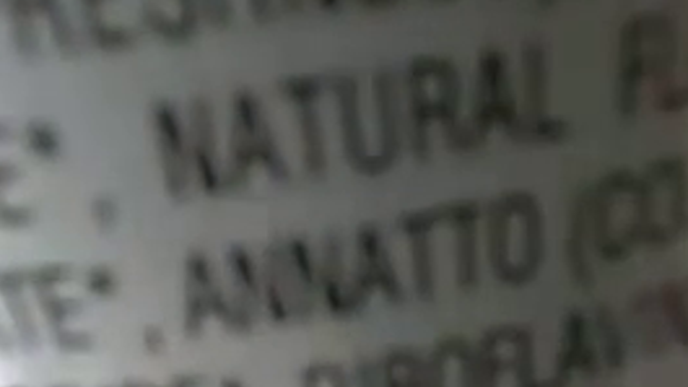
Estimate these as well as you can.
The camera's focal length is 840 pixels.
Q1. need distance the surface at (299, 29) to the surface at (68, 175)
A1. About 0.017 m apart.

Q2. Say the depth of the surface at (68, 175).
A2. Roughly 0.053 m.

Q3. What's the range from the camera to the surface at (216, 99)?
A3. Somewhere near 0.053 m.

Q4. I want to know how far the surface at (299, 29) is from the camera.
A4. Close to 0.052 m.

